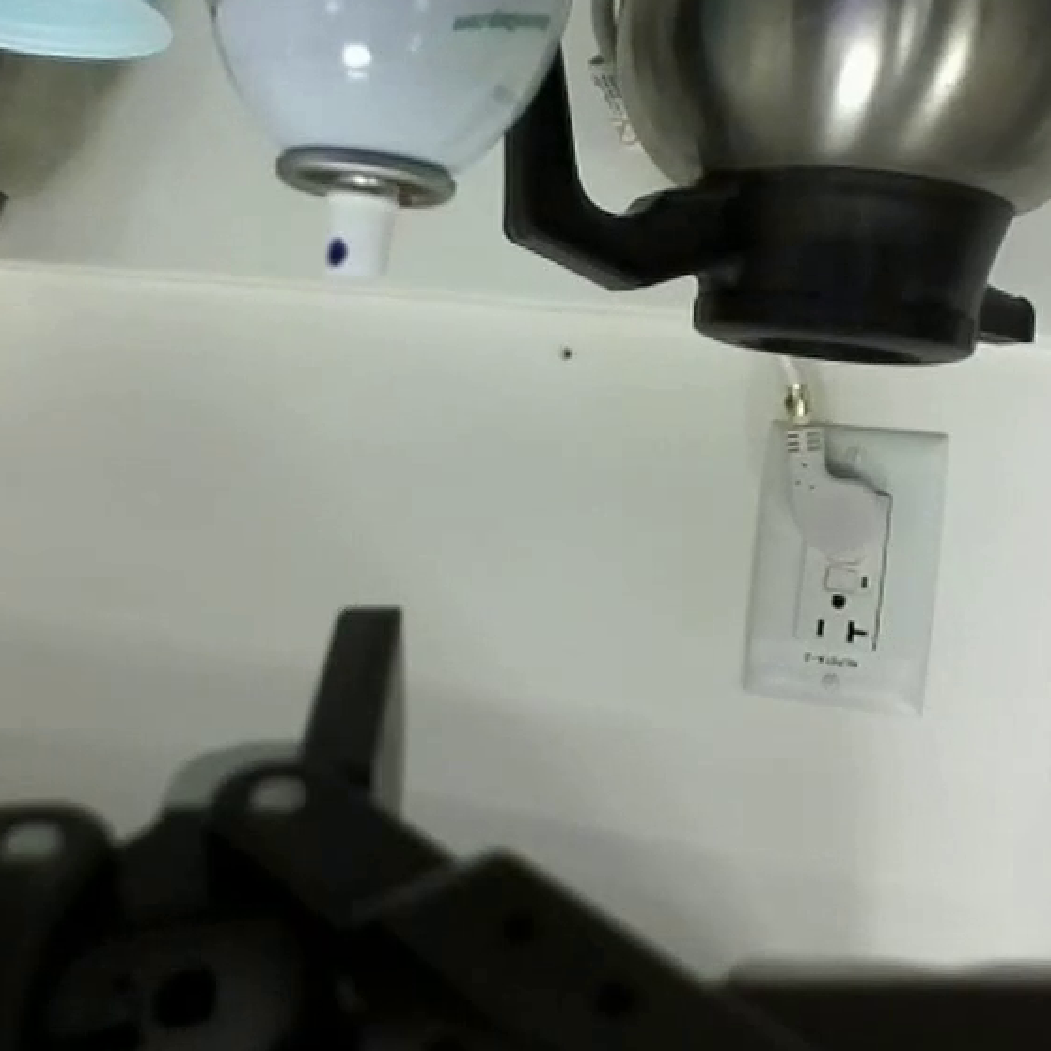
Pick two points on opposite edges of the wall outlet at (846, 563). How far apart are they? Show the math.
Actual size ≈ 11.3 cm
Endpoints: (833, 701), (859, 430)
Apparent size = sqrt((859 - 833)^2 + (701 - 430)^2) = 272 px
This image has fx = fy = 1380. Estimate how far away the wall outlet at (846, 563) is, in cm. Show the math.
Distance from the camera = focal length * actual size / apparent size = 1380 * 11.3 / 272 = 57.3 cm
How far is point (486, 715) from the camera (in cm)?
62.1
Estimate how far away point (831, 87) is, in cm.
38.9
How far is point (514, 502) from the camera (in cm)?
61.9
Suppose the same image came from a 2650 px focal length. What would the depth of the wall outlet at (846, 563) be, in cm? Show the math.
Distance from the camera = focal length * actual size / apparent size = 2650 * 11.3 / 272 = 110.1 cm
